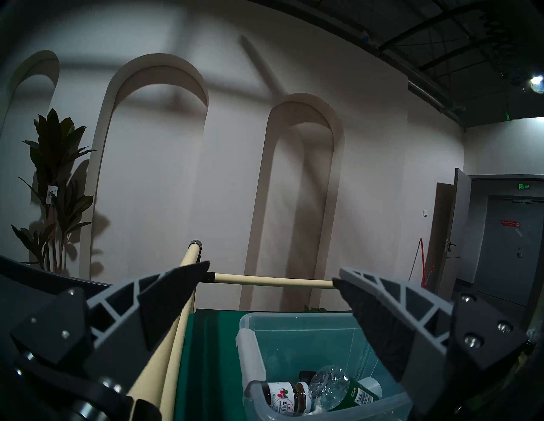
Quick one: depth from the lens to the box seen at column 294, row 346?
roughly 35.4 cm
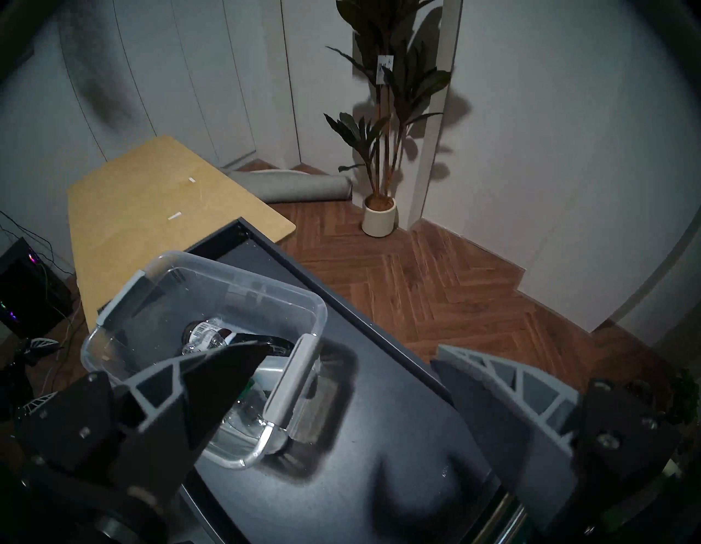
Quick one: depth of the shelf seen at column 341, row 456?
roughly 35.4 cm
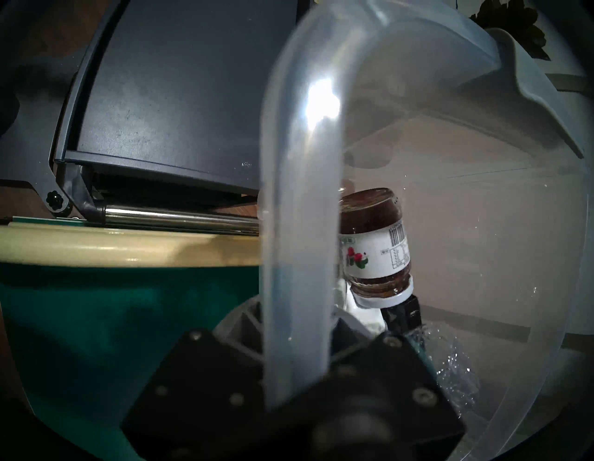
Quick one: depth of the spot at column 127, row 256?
roughly 23.7 cm
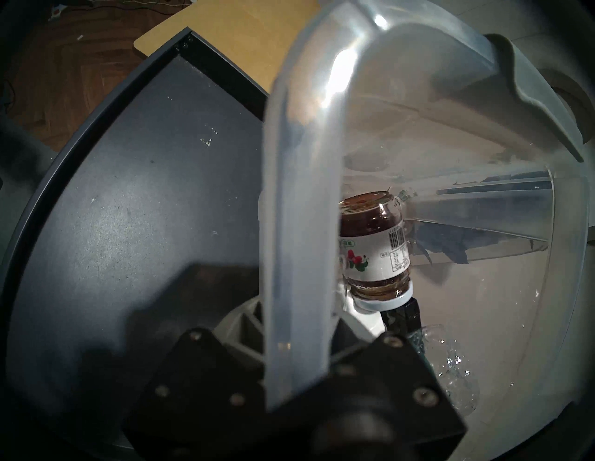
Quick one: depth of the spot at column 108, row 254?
roughly 27.4 cm
